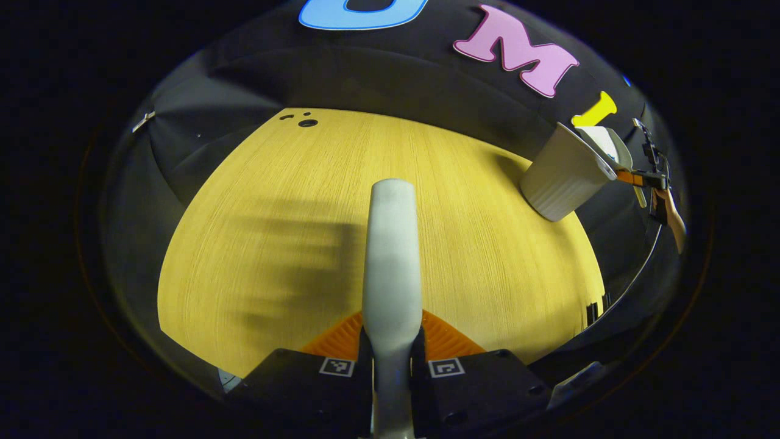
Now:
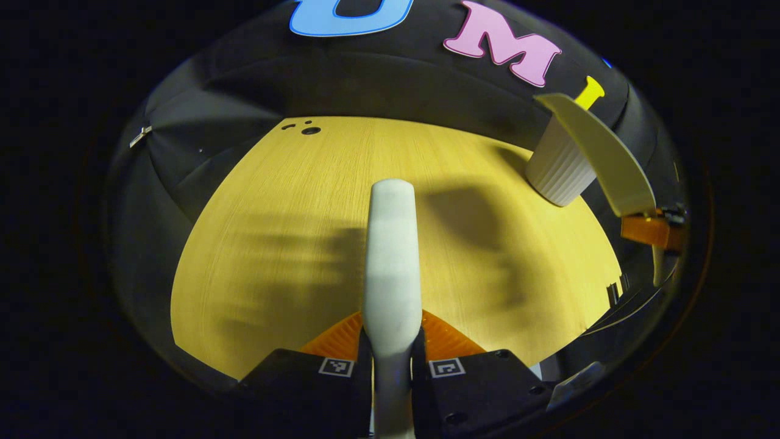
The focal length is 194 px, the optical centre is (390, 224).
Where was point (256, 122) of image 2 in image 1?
[256, 110]
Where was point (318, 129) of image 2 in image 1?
[315, 122]
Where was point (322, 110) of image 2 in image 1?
[321, 103]
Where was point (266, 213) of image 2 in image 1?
[253, 206]
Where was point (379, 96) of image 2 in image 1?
[381, 93]
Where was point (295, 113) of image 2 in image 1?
[295, 104]
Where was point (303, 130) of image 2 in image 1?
[300, 122]
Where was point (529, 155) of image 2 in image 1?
[527, 165]
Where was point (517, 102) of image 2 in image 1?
[522, 110]
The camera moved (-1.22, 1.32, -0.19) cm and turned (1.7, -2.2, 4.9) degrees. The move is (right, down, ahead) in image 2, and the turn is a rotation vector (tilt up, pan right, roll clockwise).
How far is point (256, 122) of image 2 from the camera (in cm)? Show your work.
In image 1: (256, 110)
Lens distortion: too large to triangulate
Estimated depth ~ 43.4 cm
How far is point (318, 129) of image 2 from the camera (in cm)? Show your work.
In image 1: (315, 122)
Lens distortion: too large to triangulate
Estimated depth ~ 43.2 cm
